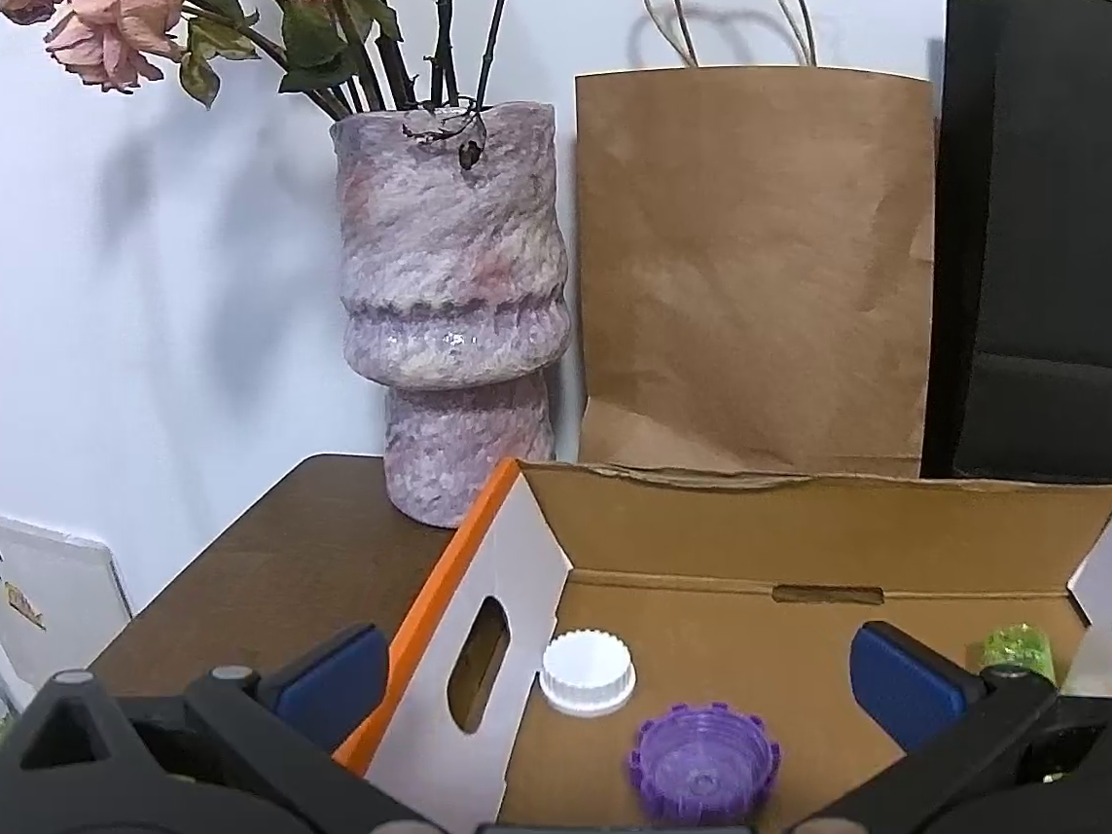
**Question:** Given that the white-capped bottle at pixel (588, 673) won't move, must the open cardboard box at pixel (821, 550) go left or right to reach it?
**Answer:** left

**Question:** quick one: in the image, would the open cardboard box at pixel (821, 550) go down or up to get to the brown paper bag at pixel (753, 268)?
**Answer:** up

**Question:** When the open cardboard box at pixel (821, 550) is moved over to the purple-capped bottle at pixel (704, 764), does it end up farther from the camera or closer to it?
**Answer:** closer

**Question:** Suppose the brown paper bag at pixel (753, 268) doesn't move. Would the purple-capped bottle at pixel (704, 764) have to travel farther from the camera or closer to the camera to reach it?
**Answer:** farther

